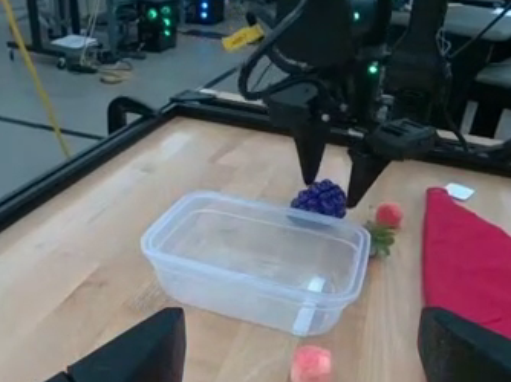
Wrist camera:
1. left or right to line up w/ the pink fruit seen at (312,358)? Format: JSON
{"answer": "right"}
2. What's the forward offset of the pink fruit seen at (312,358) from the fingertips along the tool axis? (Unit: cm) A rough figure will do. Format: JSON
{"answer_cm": 19}
